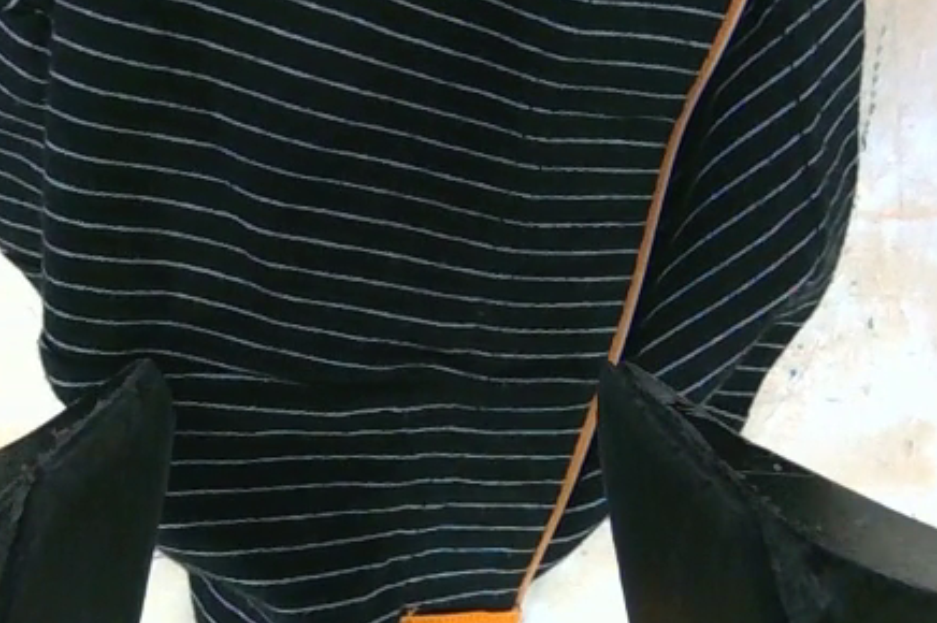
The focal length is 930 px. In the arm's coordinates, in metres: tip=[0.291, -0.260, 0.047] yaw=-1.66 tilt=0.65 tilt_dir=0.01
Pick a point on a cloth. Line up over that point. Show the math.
Cloth: pixel (381, 76)
Where the gripper would land: (387, 370)
Gap right in the picture ≈ 0.000 m
Gap up in the picture ≈ 0.049 m
Picture right, in the arm's axes = (cos(yaw), sin(yaw)) = (cos(-1.66), sin(-1.66)) = (-0.089, -0.996)
Picture up, in the arm's axes = (-sin(yaw), cos(yaw)) = (0.996, -0.089)
Move = gap right × picture right + gap up × picture up = 0.000 × (-0.089, -0.996) + 0.049 × (0.996, -0.089) = (0.049, -0.004) m
Target = tip + move = (0.291, -0.260) + (0.049, -0.004) = (0.340, -0.264) m
Distance to move = √(0.049² + (-0.004)²) = 0.049 m
Already lined up (within 0.02 m)? 0.049 ≥ 0.02, so no
